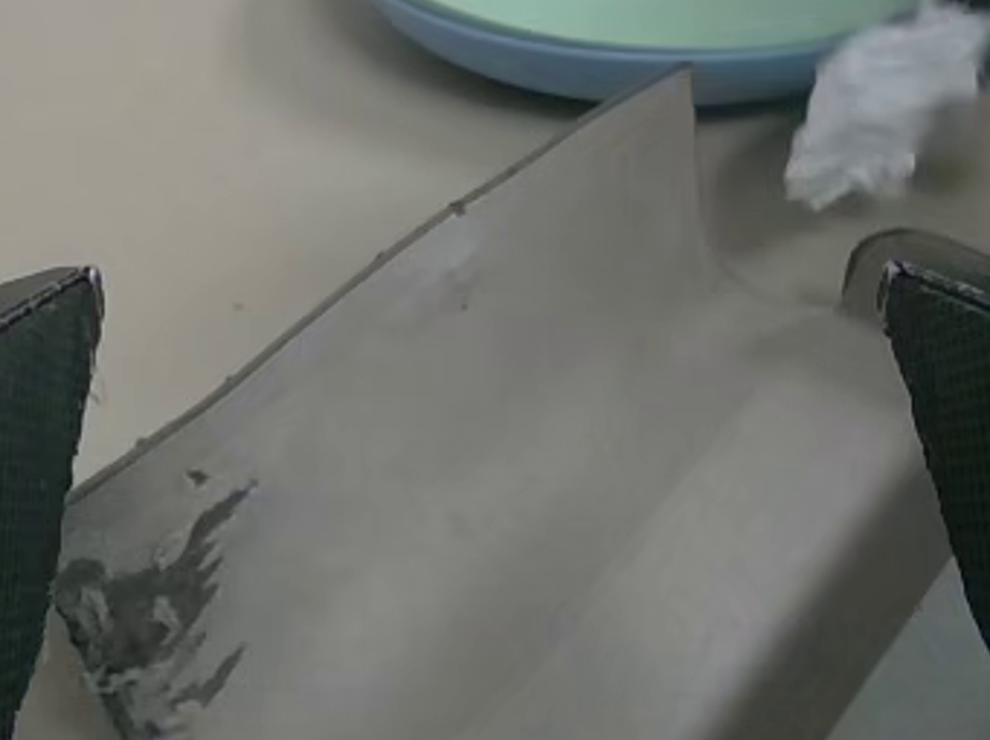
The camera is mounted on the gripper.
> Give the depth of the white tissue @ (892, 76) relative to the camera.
23.8 cm.
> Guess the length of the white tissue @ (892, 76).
Somewhere around 5.4 cm.
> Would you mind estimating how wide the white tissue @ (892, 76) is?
2.6 cm wide.
